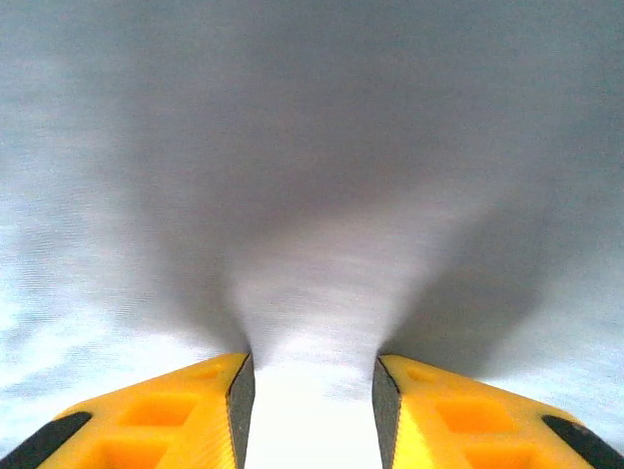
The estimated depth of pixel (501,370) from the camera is 88 mm.
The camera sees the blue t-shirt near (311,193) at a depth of 64 mm.
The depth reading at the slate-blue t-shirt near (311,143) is 58 mm.
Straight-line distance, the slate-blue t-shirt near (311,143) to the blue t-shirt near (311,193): 9 mm.
